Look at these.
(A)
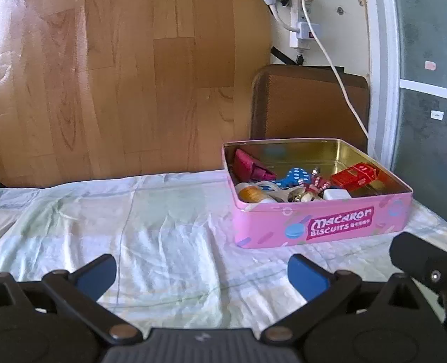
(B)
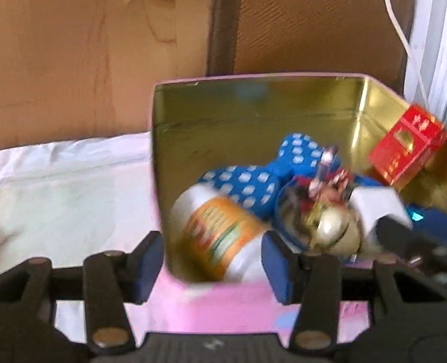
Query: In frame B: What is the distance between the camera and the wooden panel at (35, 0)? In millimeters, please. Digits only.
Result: 312
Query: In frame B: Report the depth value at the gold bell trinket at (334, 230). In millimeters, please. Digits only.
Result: 249
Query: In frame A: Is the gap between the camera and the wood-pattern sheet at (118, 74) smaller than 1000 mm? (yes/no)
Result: yes
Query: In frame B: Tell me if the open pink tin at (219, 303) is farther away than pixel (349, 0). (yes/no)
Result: no
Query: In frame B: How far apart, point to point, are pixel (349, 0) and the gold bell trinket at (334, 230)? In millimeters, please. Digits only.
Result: 357
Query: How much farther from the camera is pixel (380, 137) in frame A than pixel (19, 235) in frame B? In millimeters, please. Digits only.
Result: 378
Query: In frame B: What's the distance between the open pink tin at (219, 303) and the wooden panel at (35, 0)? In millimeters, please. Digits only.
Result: 373
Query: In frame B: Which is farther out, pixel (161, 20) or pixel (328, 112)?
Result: pixel (328, 112)
